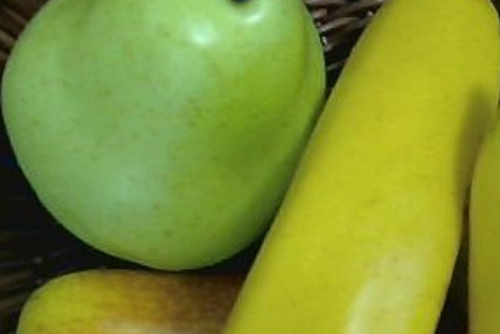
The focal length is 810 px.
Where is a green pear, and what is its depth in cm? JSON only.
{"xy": [165, 83], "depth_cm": 14.8}
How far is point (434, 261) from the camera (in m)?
0.154
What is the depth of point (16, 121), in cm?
16.9
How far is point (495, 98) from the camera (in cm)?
18.2
